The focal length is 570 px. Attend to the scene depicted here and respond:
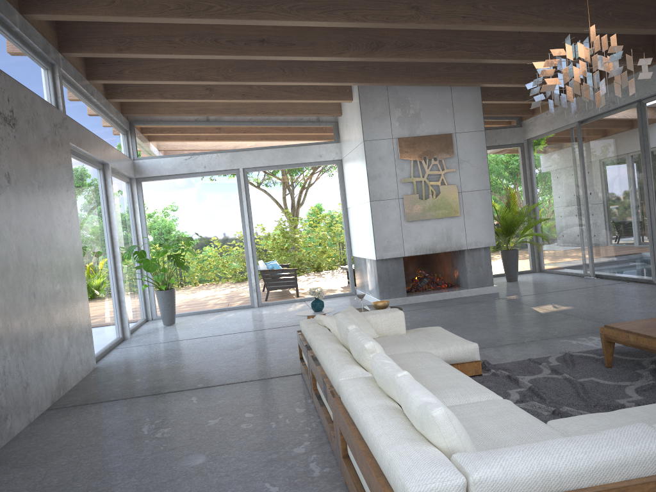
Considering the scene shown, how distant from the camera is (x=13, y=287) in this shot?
15.4ft

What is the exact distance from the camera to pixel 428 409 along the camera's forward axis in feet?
6.67

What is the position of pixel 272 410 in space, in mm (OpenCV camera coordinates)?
(-424, 1258, 4349)

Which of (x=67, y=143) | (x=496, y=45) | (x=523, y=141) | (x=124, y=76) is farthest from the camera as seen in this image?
(x=523, y=141)

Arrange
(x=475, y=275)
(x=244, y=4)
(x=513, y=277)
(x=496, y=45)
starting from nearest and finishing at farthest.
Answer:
1. (x=244, y=4)
2. (x=496, y=45)
3. (x=475, y=275)
4. (x=513, y=277)

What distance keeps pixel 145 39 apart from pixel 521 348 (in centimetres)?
553

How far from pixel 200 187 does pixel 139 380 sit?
559cm

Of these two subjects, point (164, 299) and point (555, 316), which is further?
point (164, 299)

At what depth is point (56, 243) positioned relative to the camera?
5828 mm

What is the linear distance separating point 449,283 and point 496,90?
136 inches

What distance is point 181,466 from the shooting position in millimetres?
3441

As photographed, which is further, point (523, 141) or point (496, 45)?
point (523, 141)

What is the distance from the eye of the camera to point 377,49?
7.25 metres

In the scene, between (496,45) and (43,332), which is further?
(496,45)

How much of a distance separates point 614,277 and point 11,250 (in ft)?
29.0

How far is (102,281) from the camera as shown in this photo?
797cm

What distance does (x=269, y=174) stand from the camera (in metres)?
11.0

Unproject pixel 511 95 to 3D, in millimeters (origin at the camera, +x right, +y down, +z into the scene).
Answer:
(3197, -2628, 9896)

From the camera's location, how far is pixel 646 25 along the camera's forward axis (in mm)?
6500

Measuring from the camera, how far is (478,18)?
622 centimetres

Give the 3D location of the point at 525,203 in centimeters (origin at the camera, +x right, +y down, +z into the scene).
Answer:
(407, -88, 1171)

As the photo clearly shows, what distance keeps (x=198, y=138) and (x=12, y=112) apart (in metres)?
5.81

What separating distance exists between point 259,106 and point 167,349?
196 inches
